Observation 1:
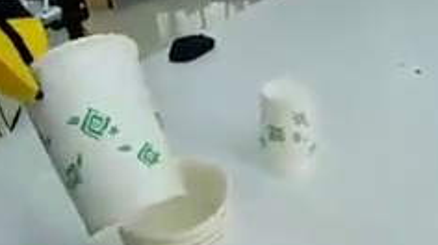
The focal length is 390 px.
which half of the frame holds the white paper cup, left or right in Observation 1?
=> left
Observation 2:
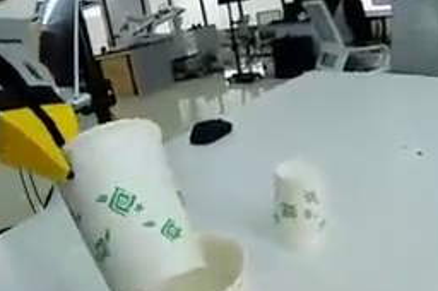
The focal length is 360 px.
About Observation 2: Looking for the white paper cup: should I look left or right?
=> left
